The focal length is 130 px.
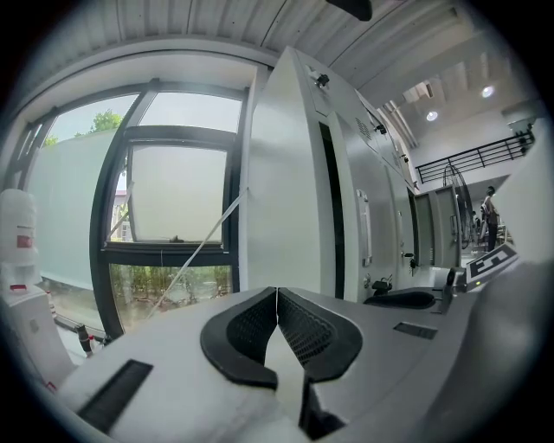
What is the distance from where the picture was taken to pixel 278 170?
0.933 feet

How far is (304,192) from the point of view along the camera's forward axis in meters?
0.196

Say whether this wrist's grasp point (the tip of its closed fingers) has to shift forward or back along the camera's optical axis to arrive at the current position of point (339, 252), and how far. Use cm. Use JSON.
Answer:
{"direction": "forward", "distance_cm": 6.8}

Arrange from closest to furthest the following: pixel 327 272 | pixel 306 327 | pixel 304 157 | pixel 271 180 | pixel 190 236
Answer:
pixel 306 327 → pixel 327 272 → pixel 304 157 → pixel 271 180 → pixel 190 236

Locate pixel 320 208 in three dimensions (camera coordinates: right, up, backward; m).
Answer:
(0.059, 0.019, -0.171)

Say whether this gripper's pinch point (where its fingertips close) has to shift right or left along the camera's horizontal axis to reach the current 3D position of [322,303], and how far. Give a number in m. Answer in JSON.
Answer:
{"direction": "right", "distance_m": 0.022}

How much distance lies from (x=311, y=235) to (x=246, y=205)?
459mm

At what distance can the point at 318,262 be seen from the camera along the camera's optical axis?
16.3 centimetres

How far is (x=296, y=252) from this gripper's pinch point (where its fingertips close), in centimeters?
10.2

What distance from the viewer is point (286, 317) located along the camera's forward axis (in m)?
0.087

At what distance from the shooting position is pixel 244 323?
2.55 inches

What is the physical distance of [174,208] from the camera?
2.459 ft

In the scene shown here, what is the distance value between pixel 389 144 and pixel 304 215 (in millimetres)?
606

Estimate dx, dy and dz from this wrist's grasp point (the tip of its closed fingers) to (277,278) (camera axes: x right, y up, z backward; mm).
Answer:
(-7, -68, -156)

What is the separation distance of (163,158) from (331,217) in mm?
1147

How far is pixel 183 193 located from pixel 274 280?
2.874ft

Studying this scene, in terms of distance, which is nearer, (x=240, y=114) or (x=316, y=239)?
(x=316, y=239)

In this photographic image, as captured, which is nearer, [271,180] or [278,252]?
[278,252]

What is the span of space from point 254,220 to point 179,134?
93.0 cm

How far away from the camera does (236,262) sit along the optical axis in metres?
0.750

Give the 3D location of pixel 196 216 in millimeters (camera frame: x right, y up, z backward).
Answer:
(-544, 34, -806)

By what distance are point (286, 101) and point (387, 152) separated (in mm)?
423

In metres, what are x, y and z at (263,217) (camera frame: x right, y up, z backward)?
(-0.037, 0.012, -0.362)

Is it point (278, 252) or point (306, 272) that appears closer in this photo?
point (306, 272)

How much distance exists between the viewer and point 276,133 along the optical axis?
300mm

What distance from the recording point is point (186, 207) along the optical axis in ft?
2.568

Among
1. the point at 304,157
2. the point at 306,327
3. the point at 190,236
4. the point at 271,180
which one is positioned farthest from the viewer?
the point at 190,236
